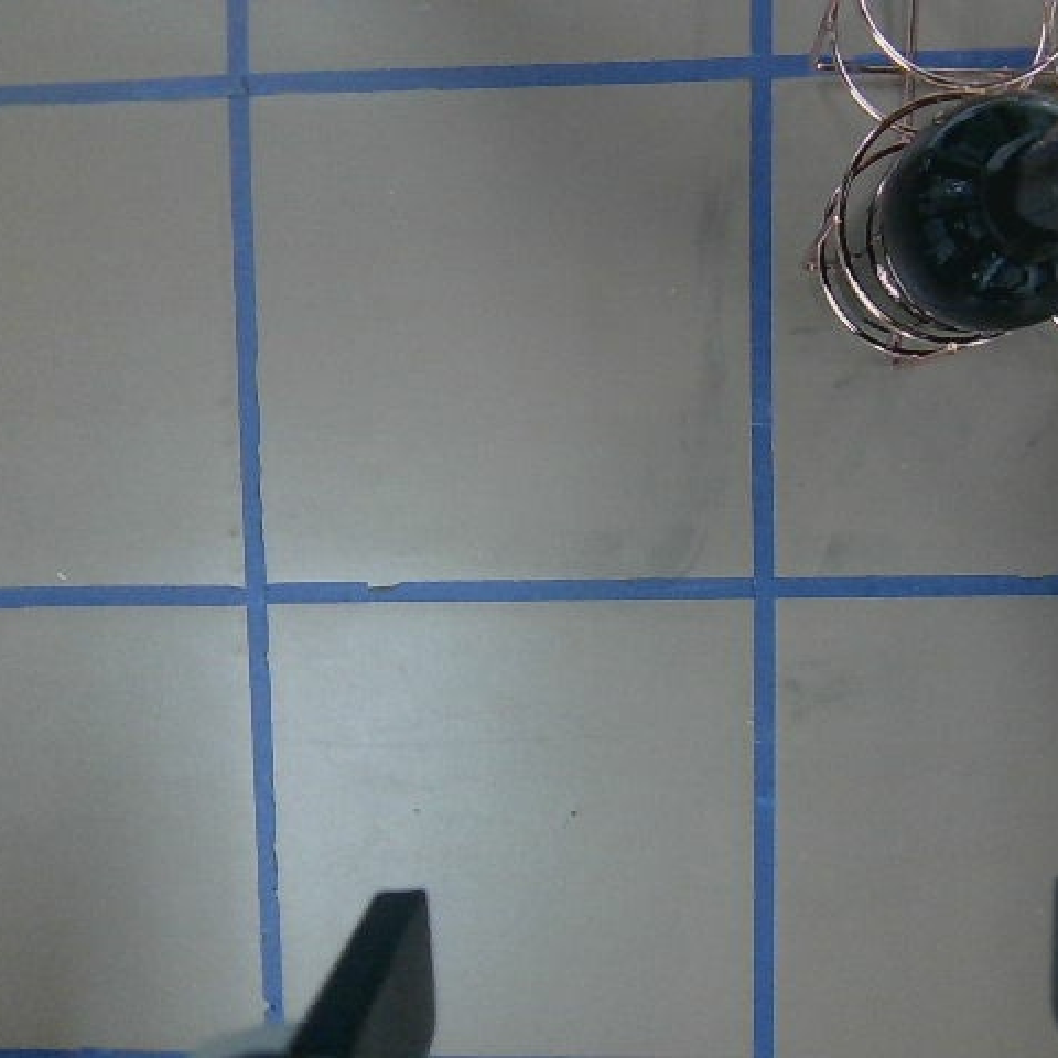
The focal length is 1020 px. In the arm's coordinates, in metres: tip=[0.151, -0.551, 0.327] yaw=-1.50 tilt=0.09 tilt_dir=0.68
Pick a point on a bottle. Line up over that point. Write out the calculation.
Bottle: pixel (1003, 203)
Going straight down, the gripper lands at: (722, 636)
Gap right in the picture ≈ 0.076 m
Gap up in the picture ≈ 0.142 m
Picture right, in the arm's axes = (cos(yaw), sin(yaw)) = (cos(-1.50), sin(-1.50)) = (0.071, -0.997)
Picture up, in the arm's axes = (-sin(yaw), cos(yaw)) = (0.997, 0.071)
Move = gap right · picture right + gap up · picture up = 0.076 · (0.071, -0.997) + 0.142 · (0.997, 0.071) = (0.147, -0.066) m
New position = tip + move = (0.151, -0.551) + (0.147, -0.066) = (0.298, -0.617) m
Length of the move = √(0.147² + (-0.066)²) = 0.161 m
Already lined up (within 0.02 m)? 0.161 ≥ 0.02, so no
